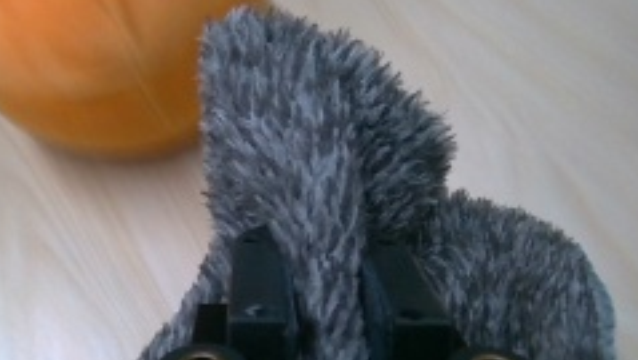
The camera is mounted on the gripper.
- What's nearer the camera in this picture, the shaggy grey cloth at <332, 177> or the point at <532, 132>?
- That's the shaggy grey cloth at <332, 177>.
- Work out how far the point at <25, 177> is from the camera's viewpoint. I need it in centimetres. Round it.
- About 24 centimetres from the camera.
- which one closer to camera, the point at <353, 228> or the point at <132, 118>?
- I'd say the point at <353, 228>.
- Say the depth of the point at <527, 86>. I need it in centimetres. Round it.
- 26 centimetres or so.
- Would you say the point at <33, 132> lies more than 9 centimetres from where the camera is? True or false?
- True
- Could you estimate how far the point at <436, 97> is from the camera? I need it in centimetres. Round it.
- I'd say 26 centimetres.
